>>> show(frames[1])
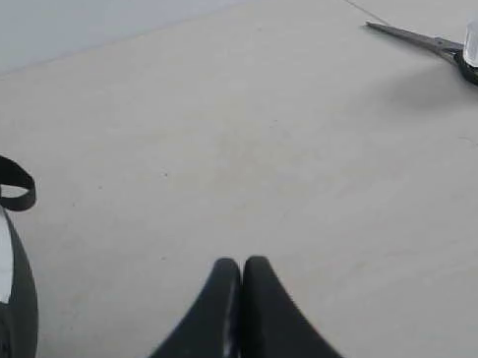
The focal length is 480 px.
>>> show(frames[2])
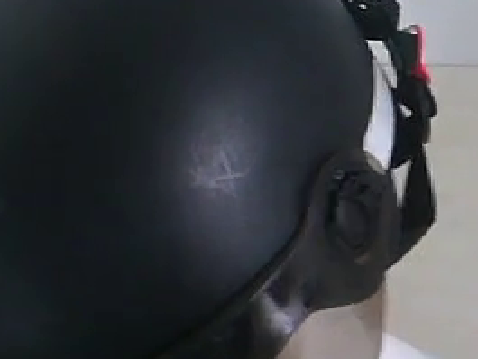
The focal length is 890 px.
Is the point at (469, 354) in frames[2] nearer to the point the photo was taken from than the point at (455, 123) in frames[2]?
yes
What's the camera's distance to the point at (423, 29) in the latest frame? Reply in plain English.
Depth: 85.8 centimetres.
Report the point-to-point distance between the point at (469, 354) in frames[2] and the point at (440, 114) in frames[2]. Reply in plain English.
About 28.0 centimetres, straight-line.
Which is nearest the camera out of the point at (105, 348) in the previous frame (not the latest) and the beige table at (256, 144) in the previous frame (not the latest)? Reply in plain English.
I'd say the point at (105, 348) in the previous frame (not the latest).
